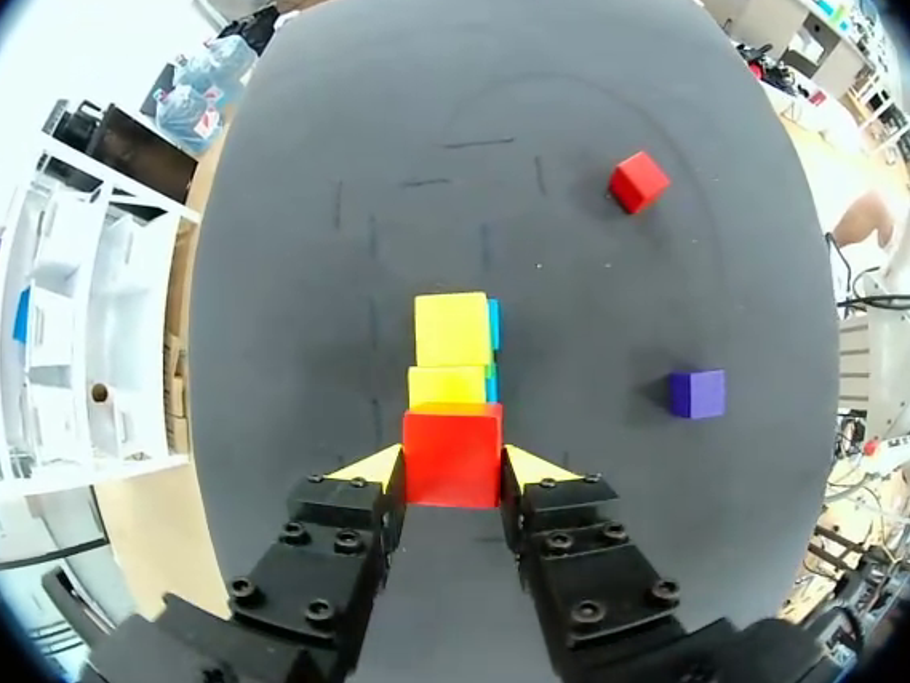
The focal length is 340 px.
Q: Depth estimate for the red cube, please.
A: Its depth is about 3.9in.
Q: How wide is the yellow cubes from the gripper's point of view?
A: Approximately 1.3in.
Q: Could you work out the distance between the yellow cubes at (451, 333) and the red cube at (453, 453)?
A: About 2.1in apart.
